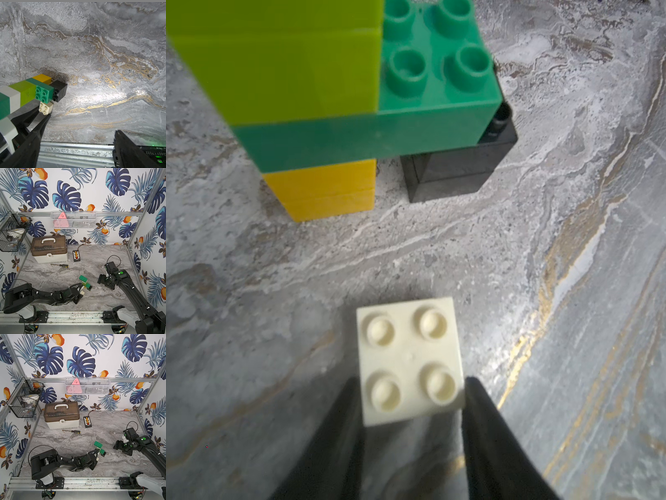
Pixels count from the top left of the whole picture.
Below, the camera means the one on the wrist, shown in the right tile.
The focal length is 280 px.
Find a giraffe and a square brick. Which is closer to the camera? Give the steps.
Giraffe: at (303, 74), depth ≈ 4.8 cm
Square brick: at (409, 360), depth ≈ 8.6 cm
Comparison: 4.8 < 8.6
Answer: giraffe
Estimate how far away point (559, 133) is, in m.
0.146
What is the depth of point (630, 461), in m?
0.110
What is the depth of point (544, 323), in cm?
11.8
